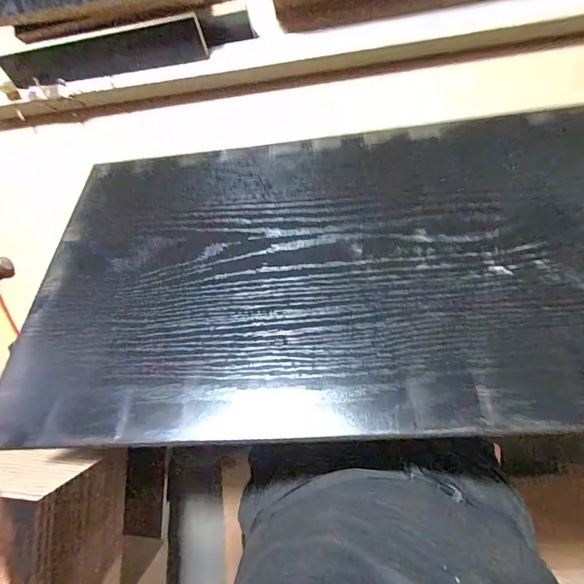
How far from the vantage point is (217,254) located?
0.469m

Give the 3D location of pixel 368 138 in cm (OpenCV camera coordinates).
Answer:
(10.3, -20.7, 54.1)

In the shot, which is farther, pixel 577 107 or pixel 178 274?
pixel 577 107

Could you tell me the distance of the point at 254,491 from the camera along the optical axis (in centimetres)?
50.1

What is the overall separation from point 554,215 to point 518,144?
4.64 inches

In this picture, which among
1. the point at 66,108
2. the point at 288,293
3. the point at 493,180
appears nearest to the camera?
the point at 288,293

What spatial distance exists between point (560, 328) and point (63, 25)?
2.181ft

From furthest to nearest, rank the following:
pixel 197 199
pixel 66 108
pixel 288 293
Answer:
pixel 66 108, pixel 197 199, pixel 288 293

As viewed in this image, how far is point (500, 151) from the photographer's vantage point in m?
0.491

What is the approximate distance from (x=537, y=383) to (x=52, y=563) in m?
0.910

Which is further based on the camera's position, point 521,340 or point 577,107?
point 577,107

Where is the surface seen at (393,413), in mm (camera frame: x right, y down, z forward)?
(85, 101, 343)

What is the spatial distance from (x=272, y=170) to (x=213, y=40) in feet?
0.682

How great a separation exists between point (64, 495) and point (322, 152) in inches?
31.29

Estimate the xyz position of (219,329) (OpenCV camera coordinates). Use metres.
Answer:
(-0.074, 0.038, 0.411)

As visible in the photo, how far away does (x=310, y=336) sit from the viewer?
0.392 metres

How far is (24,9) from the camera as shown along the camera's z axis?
48.4cm

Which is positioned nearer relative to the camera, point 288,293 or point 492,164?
point 288,293

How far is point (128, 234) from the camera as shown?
0.500m

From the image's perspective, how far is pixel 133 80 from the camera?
557mm

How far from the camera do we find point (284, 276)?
1.431 feet

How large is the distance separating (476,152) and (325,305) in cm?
28.3

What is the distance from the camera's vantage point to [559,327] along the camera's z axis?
1.202 feet
